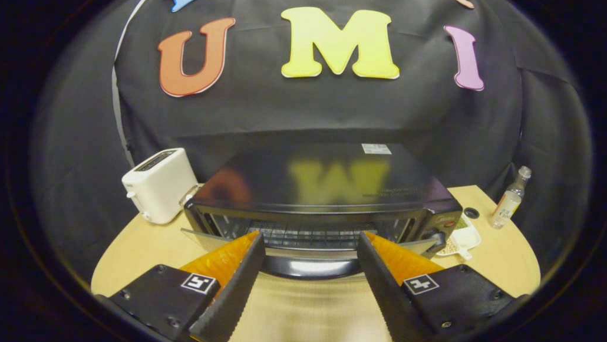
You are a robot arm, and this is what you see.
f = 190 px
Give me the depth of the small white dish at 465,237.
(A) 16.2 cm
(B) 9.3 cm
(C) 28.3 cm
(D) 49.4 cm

(C) 28.3 cm

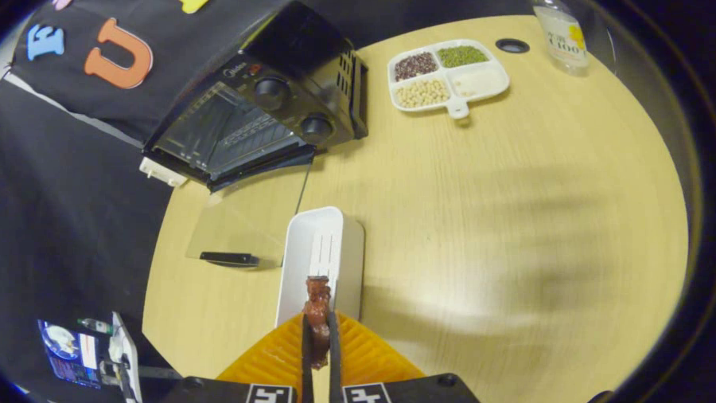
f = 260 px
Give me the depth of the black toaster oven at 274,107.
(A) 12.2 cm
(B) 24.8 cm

(B) 24.8 cm

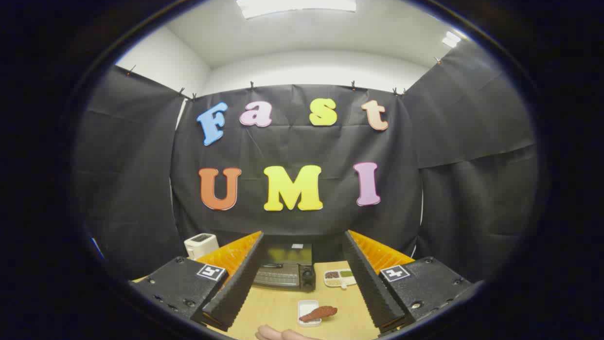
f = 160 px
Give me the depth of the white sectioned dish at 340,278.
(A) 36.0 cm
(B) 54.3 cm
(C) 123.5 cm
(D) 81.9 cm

(B) 54.3 cm

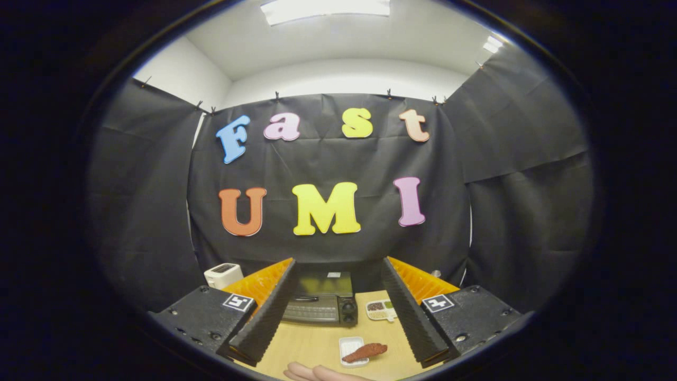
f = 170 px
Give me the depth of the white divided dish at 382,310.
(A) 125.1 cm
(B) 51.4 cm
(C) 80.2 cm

(B) 51.4 cm

